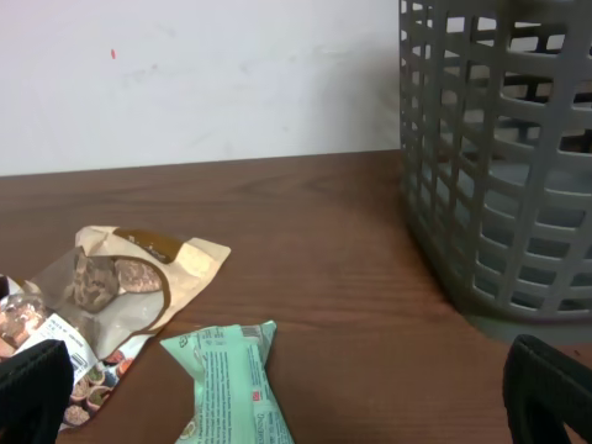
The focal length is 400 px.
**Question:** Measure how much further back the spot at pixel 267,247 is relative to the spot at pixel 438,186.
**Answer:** around 8.4 cm

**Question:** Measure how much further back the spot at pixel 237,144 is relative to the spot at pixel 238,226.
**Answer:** around 14.9 cm

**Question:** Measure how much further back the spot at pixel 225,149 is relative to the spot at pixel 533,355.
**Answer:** around 53.4 cm

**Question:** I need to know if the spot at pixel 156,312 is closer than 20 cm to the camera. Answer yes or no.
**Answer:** no

